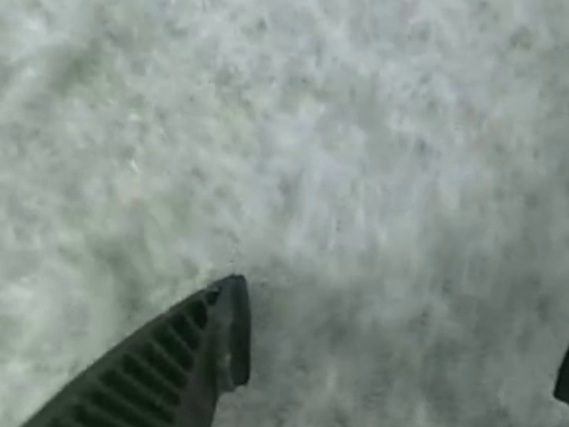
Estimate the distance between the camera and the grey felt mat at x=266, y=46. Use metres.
0.119 m
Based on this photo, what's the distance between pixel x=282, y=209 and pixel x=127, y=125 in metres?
0.029 m
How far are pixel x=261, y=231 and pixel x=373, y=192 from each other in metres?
0.021 m
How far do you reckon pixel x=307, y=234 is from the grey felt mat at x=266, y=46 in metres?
0.033 m
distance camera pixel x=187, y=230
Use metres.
0.121 m
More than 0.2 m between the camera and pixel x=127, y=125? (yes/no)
no
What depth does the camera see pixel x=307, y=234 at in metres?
0.124 m
